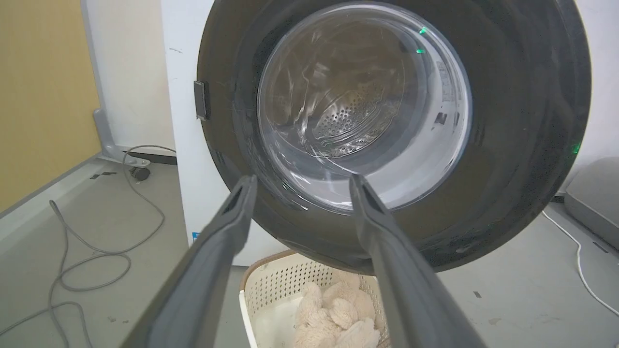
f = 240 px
1. how far is the spot at (371, 144) from the spot at (99, 119) in real life
41.2 in
2. Can you tell me whether the spot at (296, 261) or the spot at (230, 31) is closer to the camera?
the spot at (230, 31)
3. How much distance separates the camera from the spot at (423, 41)?
15.1 in
4. As seen in the photo, which lies farther from the camera: the spot at (374, 16) or the spot at (99, 119)?
the spot at (99, 119)
5. Camera distance of the spot at (292, 151)?
19.8 in
6. What depth does the camera see the spot at (371, 144) at?
20.0 in
